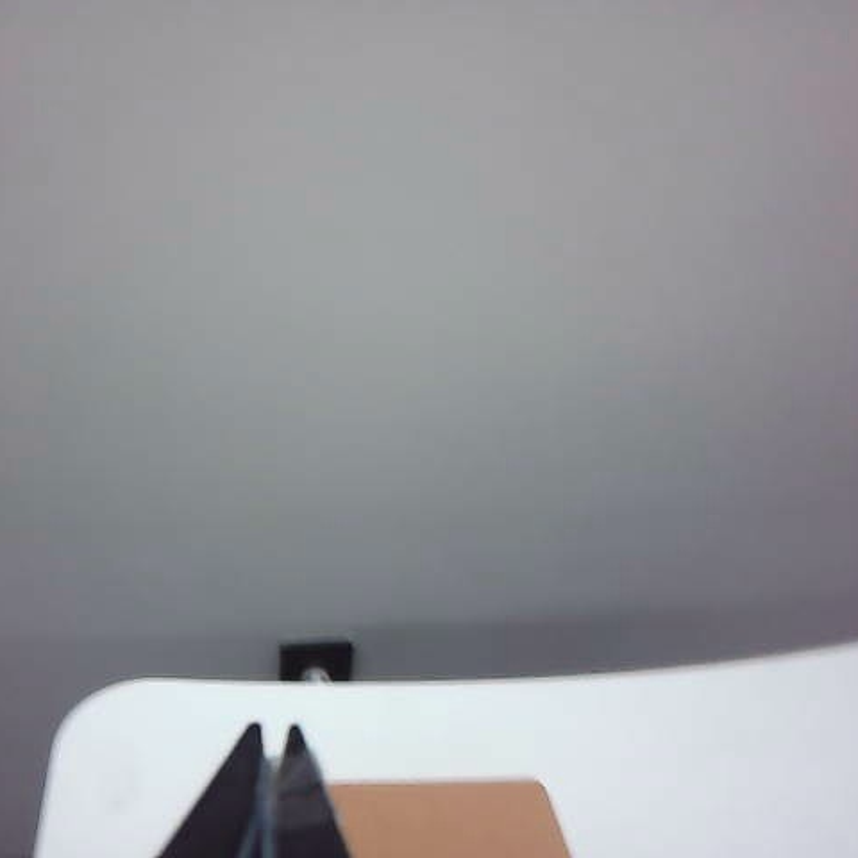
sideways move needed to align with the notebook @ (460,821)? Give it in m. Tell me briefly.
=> 0.066 meters to the right, approximately.
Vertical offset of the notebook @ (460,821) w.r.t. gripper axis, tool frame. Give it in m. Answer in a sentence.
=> Go 0.309 meters down.
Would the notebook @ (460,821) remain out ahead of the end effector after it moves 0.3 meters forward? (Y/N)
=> N.
